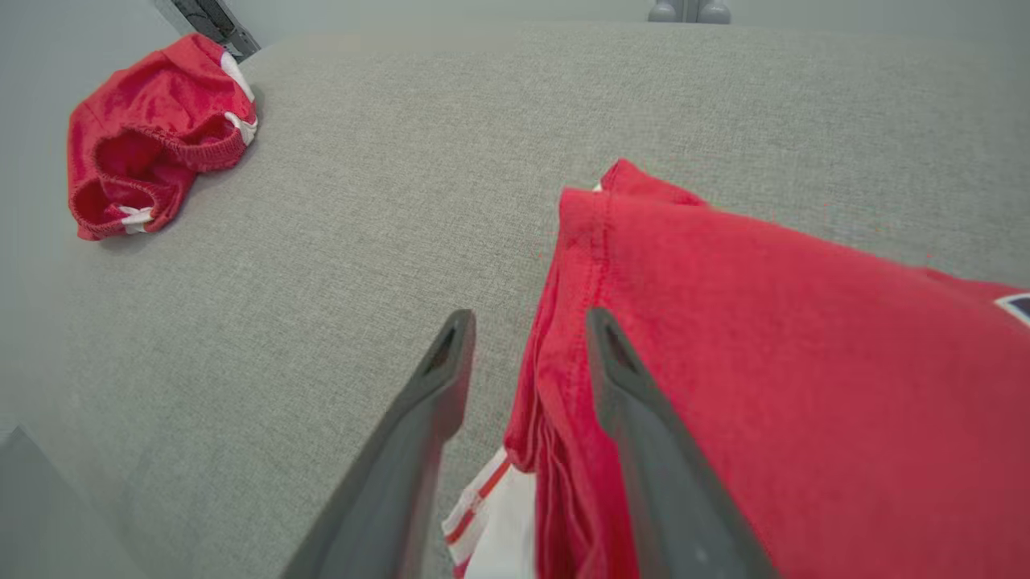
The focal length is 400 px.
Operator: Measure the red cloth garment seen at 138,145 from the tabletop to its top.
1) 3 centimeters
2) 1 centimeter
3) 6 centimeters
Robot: 3
